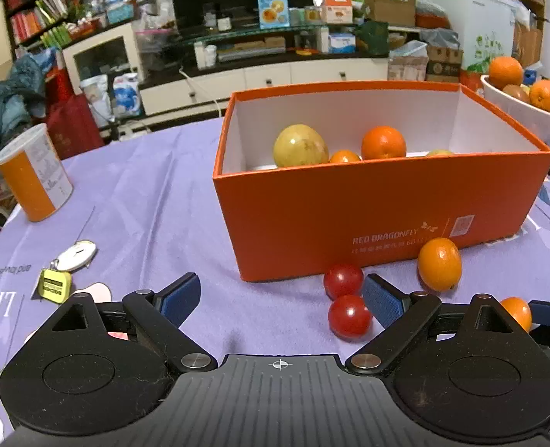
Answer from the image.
is the camera less than 140 mm away from the small orange @ (439, 263)
No

Say the depth of the orange box @ (386, 214). Measure in millimetres.
188 mm

How far back from the lens is pixel (334, 296)? Measure in millimetres.
203 mm

quick q: the yellow fruit @ (301, 146) under 400 mm from the cam?
Yes

Please tell me the depth of pixel (497, 34) as seen from the camera. Measure in millimetres.
1190 mm

Please tell me the depth of pixel (531, 166) as seen from the camera. Measure in millimetres.
165 mm

camera to pixel (498, 274) distance pls
Measure in millimetres.
200 mm

